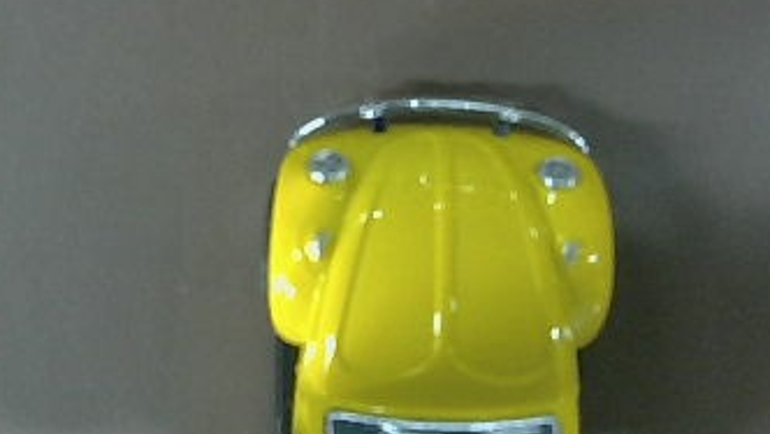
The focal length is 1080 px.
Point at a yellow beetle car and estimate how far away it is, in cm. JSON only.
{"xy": [441, 233], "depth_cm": 13.7}
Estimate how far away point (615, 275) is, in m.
0.163
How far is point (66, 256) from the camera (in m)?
0.164
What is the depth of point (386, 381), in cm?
13.3
